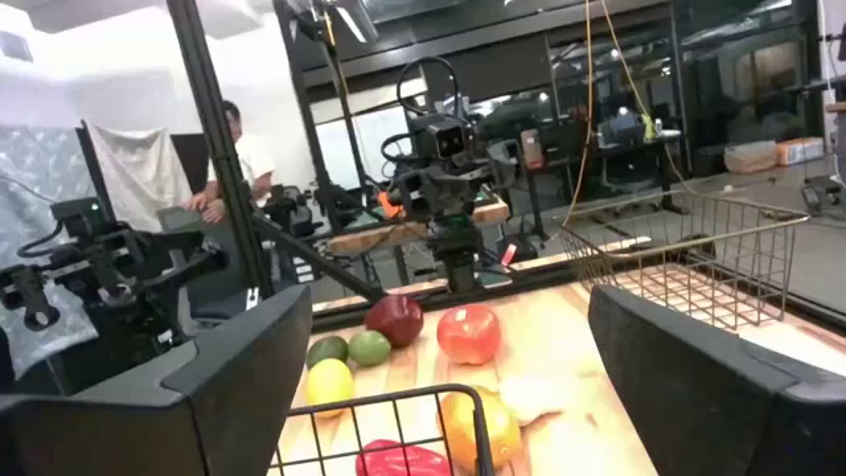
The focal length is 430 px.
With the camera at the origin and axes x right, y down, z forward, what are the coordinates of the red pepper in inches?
(-1.0, 6.4, 12.3)
